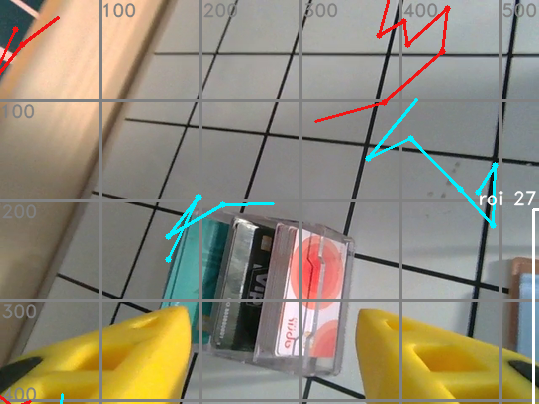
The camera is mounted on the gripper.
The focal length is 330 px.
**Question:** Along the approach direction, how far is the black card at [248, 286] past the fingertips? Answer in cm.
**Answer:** Roughly 12.1 centimetres

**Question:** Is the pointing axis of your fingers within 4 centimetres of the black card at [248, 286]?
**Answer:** No

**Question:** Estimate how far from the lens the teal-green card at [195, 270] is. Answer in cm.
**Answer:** Roughly 24.4 centimetres

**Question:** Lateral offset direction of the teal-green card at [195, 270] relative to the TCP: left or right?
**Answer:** Left

